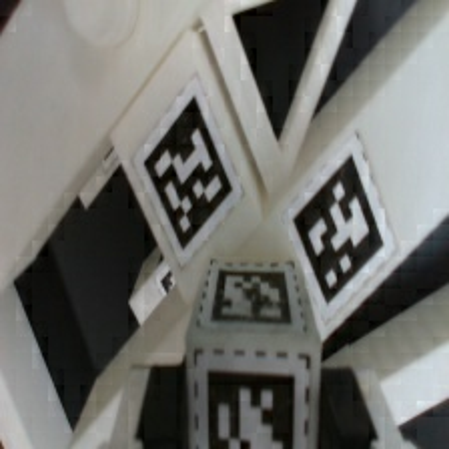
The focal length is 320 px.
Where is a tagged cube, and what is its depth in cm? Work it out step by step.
Pixel: (253, 343)
Edge pixels: (187, 354), (319, 354)
Apparent size = 319 − 187 = 132 px
Real size ≈ 2.8 cm
Depth = focal length × real size / apparent size = 320 × 2.8 / 132 = 6.8 cm
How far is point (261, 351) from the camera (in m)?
0.07
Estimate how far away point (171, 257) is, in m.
0.10
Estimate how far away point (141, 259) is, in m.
0.22
